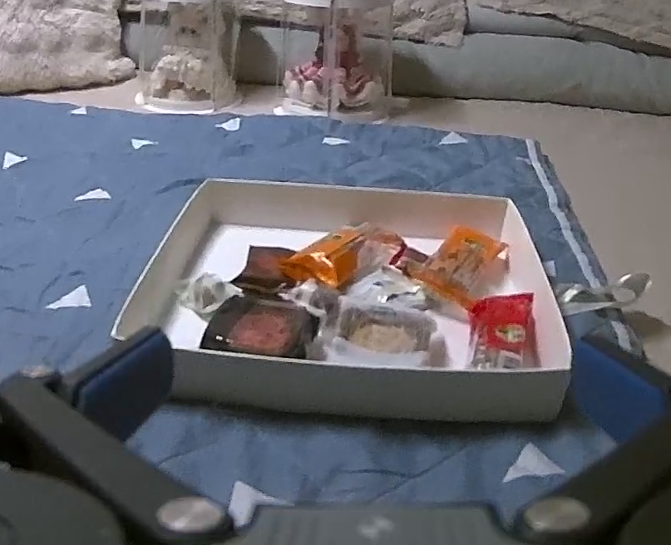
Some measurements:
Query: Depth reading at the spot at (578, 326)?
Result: That's 500 millimeters.
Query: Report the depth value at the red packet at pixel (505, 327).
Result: 468 millimeters, roughly.
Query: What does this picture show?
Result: It shows a shallow white box of individually wrapped snacks on a blue cloth with white triangles, with a gripper's dark jaws on either side in the foreground.
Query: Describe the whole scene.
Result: An open white box holding small packets in orange, red, dark brown and clear wrapping sits on a blue cloth patterned with white triangles. Behind it are two clear cylindrical display cases with decorative items inside, along with pale, soft-looking fabric or cushions. Parts of a dark gripper with blue pads reach in from the bottom corners, and something shiny and silvery lies to the right of the box.
